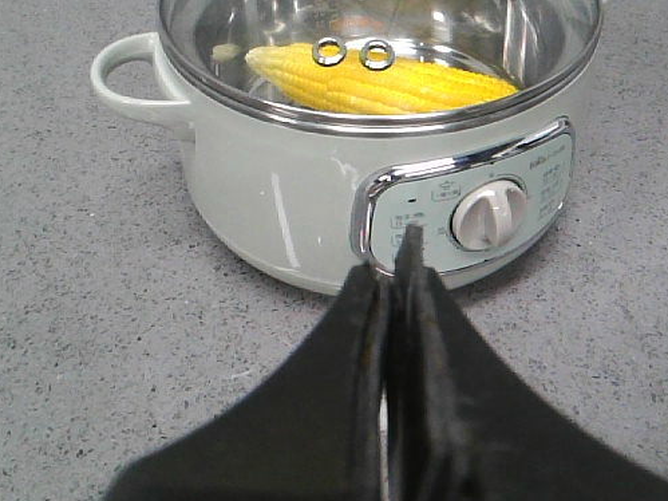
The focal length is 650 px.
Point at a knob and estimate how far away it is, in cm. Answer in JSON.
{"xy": [489, 213], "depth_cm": 30.0}
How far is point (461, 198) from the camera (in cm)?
29.7
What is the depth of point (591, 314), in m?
0.37
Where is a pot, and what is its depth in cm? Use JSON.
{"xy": [311, 192], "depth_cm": 29.9}
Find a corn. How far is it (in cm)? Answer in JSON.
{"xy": [412, 86], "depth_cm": 37.0}
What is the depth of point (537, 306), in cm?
37.3
